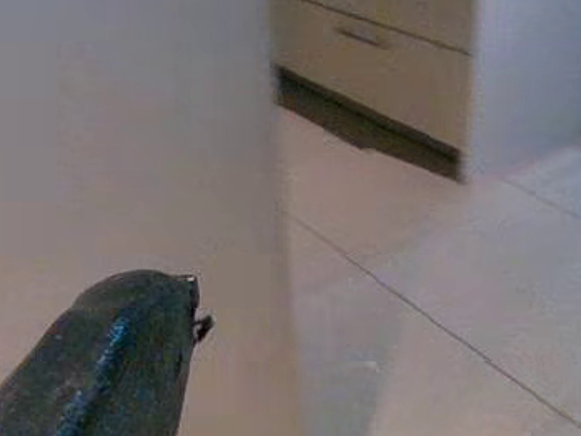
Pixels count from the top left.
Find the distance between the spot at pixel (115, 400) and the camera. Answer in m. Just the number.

0.071

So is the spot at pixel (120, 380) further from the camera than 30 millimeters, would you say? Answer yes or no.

Yes

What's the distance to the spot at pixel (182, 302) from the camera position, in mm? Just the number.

97

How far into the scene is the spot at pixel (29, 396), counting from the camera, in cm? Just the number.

6.9

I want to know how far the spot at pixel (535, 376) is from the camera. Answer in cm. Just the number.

105.1

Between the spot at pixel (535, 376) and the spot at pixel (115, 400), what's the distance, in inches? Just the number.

42.9

